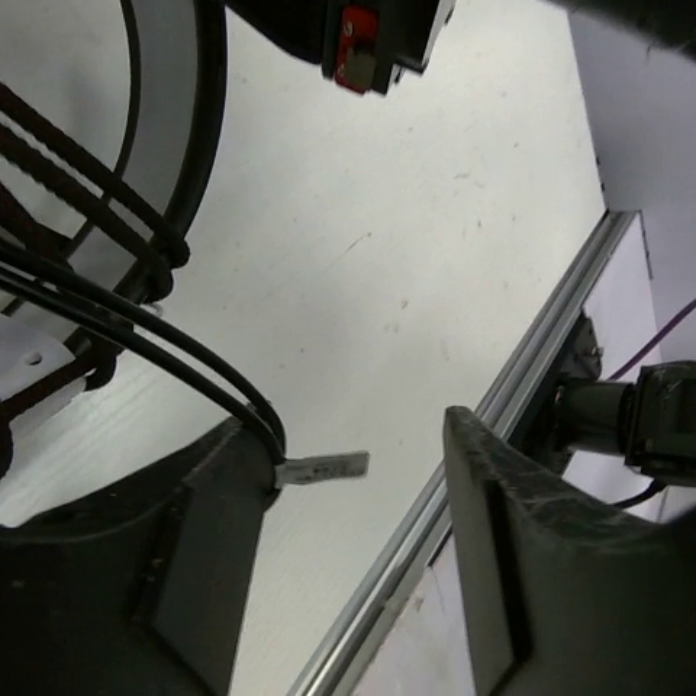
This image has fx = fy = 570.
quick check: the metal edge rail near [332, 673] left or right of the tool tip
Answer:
left
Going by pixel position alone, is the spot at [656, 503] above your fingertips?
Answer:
no
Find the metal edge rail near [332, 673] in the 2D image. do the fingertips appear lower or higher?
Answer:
higher
